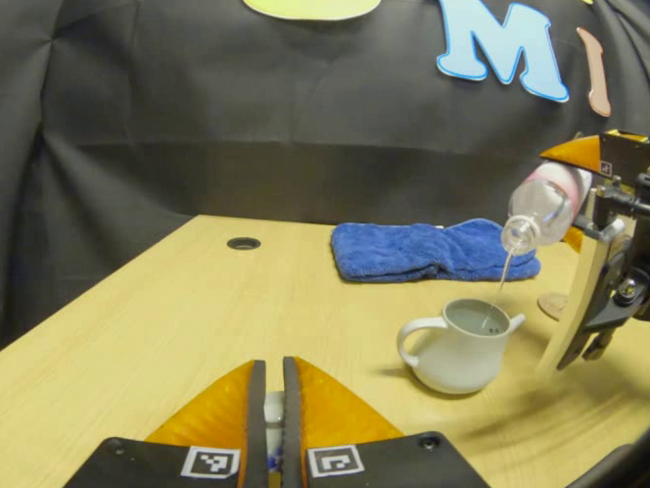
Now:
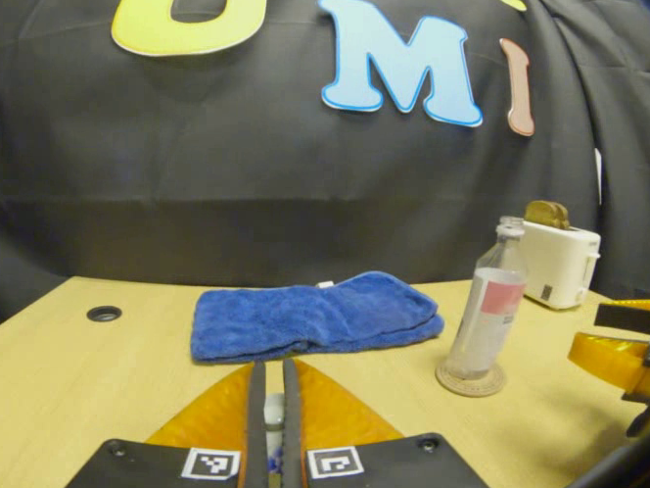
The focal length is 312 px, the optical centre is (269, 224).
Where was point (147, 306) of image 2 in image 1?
[283, 237]
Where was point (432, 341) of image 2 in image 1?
[531, 280]
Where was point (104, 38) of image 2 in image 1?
[233, 1]
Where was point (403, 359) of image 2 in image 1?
[510, 291]
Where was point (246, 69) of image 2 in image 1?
[368, 35]
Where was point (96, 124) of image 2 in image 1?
[234, 75]
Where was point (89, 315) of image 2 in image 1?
[229, 244]
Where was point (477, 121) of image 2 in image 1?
[564, 97]
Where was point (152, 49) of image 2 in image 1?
[285, 13]
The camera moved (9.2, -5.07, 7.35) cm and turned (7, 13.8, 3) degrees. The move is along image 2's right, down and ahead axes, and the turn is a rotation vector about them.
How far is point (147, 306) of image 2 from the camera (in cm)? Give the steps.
Match in image 1: (283, 237)
Lens distortion: too large to triangulate
Estimated depth ≈ 46.1 cm
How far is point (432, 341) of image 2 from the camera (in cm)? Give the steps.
Match in image 1: (531, 280)
Lens distortion: too large to triangulate
Estimated depth ≈ 35.5 cm
